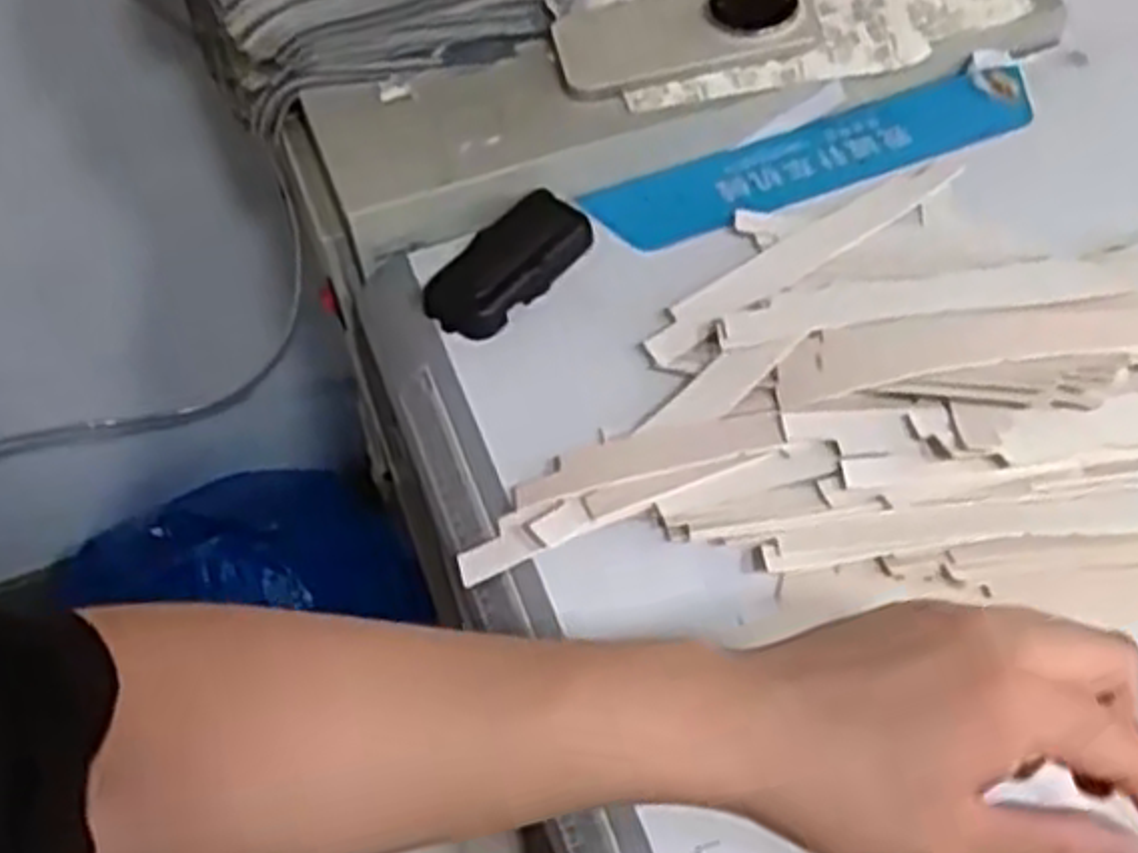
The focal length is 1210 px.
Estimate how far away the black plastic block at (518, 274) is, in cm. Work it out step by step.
Opposite edges: (442, 330), (572, 205)
True size ≈ 10.7 cm
Size in the image = √((572 − 442)² + (330 − 205)²) = 180 px
Depth = focal length × true size / size in the image = 1210 × 10.7 / 180 = 71.9 cm
